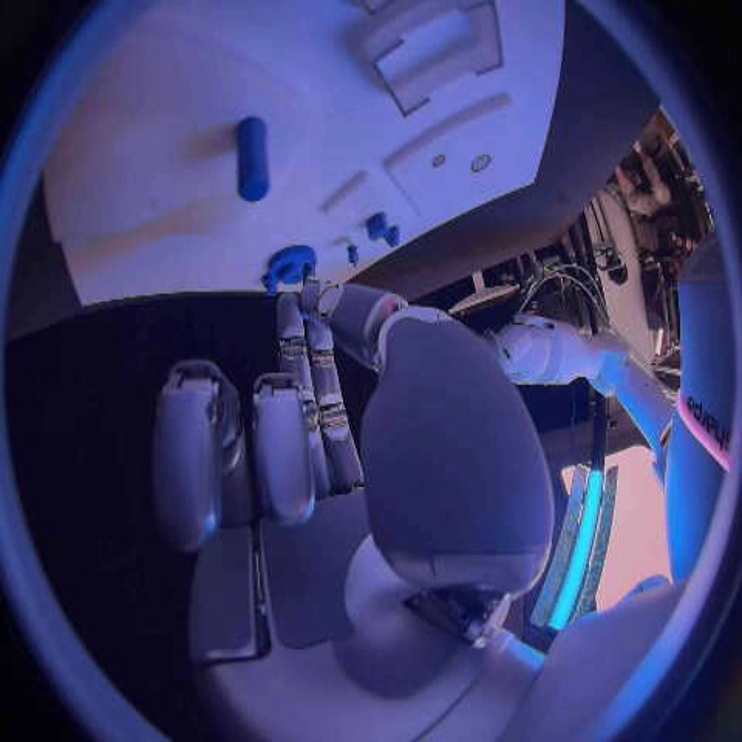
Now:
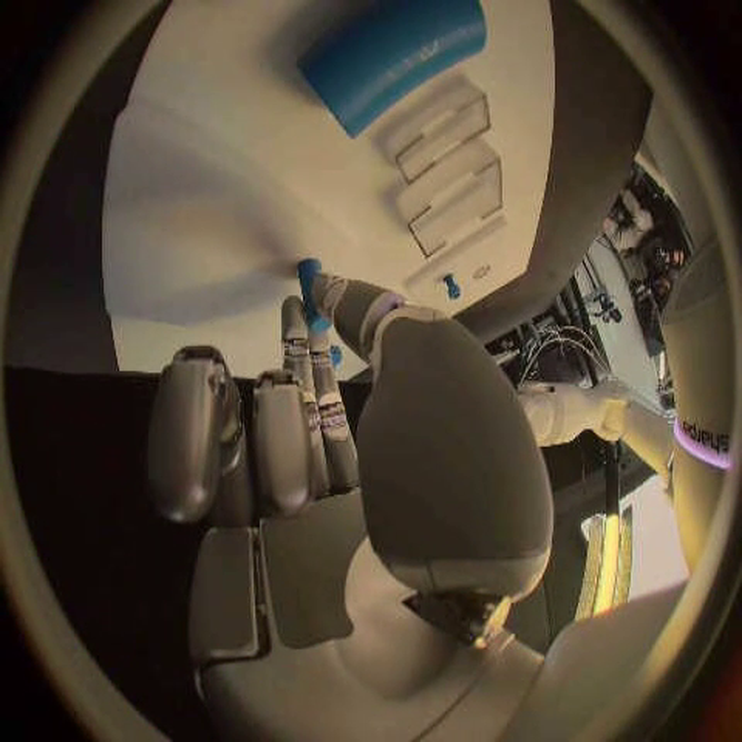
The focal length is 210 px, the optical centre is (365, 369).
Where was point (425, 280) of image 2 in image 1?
[410, 159]
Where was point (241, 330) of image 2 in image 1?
[194, 225]
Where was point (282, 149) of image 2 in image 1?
out of view
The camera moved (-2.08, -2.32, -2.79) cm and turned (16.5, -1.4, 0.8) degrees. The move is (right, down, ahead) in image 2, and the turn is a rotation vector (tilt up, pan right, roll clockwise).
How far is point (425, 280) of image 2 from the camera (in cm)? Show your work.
Same point in image 1: (410, 159)
Lens distortion: too large to triangulate
Depth by eye ≈ 19.7 cm
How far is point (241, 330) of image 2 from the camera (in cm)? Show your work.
Same point in image 1: (194, 225)
Lens distortion: too large to triangulate
Depth by eye ≈ 16.7 cm
